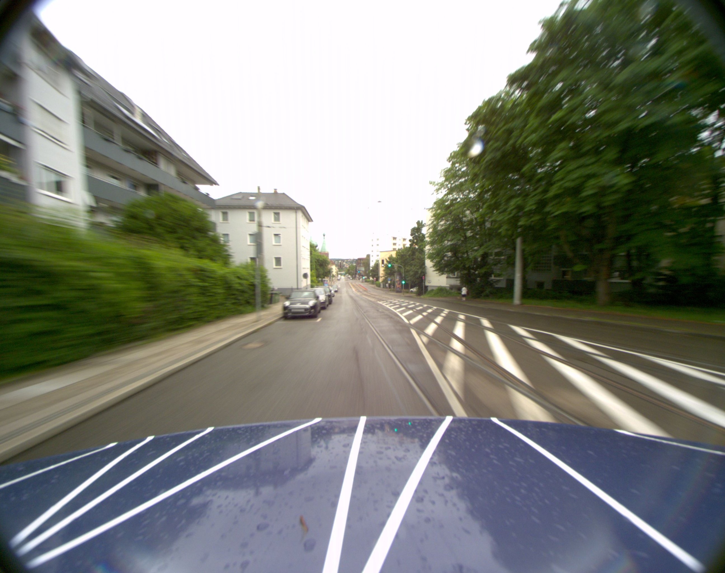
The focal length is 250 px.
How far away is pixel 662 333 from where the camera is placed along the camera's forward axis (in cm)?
895

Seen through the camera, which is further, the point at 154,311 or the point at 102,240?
the point at 154,311

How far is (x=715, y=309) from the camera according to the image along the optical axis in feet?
50.8

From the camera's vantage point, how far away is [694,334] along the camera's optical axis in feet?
27.9

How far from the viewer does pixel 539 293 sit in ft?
76.9

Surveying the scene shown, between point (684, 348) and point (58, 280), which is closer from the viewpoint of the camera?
point (58, 280)

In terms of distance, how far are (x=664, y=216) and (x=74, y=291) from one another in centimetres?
2064

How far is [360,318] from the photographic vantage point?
42.7 feet

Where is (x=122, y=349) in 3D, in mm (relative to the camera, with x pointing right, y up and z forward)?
(-6019, -1488, 6345)

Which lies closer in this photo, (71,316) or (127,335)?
(71,316)

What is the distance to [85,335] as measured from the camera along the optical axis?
519cm

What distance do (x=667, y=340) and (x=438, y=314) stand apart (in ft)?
29.1

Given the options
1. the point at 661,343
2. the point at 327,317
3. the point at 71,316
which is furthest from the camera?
the point at 327,317

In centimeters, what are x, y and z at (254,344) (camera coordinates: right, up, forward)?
(-320, -163, 748)

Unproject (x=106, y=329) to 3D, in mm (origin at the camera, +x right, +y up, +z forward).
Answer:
(-5931, -922, 5876)

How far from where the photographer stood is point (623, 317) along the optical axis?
1221 cm

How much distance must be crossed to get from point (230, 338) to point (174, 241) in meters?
9.52

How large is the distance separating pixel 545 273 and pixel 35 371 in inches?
1474

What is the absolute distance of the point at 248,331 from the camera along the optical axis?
29.7 ft

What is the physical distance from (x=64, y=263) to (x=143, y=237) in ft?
36.6

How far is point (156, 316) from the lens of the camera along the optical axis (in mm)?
7337

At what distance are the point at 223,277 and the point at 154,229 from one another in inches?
255

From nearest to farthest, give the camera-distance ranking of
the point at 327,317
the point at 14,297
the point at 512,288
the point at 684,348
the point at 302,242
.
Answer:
the point at 14,297, the point at 684,348, the point at 327,317, the point at 512,288, the point at 302,242
